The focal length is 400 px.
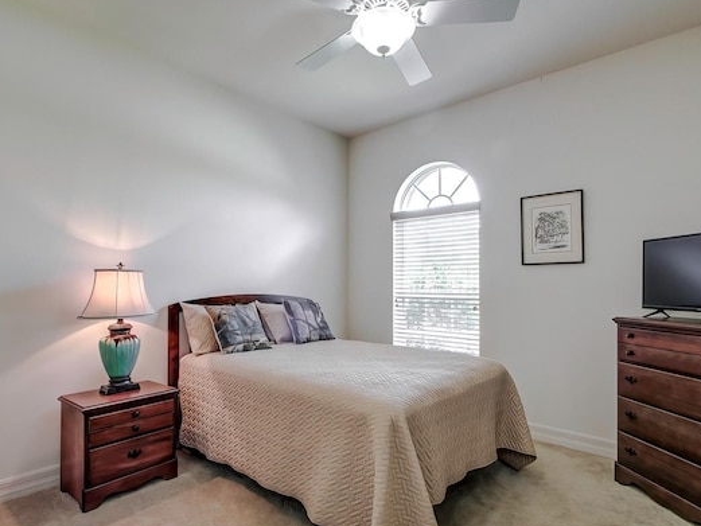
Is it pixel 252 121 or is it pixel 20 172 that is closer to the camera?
pixel 20 172

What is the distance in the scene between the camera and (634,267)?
2.80 meters

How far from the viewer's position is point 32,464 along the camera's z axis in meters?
2.38

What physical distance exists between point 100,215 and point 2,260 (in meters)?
0.60

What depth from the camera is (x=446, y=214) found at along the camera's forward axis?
393 cm

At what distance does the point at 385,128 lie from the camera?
438 cm

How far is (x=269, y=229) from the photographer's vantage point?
387cm

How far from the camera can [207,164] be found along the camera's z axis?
3391 millimetres

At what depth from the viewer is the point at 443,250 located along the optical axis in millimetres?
3929

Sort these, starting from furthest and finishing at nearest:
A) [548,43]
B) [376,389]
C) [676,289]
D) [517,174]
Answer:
[517,174], [548,43], [676,289], [376,389]

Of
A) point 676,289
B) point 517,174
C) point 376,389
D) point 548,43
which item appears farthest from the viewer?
point 517,174

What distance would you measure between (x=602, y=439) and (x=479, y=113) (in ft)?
9.28

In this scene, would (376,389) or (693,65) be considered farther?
(693,65)

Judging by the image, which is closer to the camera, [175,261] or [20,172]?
[20,172]

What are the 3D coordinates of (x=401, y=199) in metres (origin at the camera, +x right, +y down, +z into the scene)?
(0.55, -0.68, 4.28)

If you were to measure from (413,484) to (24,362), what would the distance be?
2.35 metres

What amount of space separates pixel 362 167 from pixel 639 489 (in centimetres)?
369

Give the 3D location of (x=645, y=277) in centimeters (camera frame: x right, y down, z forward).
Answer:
(189, 9, 253)

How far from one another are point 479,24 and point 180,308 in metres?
2.91

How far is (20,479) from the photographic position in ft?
7.63

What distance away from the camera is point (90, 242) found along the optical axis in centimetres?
269

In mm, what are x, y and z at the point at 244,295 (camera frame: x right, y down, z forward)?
(-935, 285, 3527)

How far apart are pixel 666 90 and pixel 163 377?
4.13m
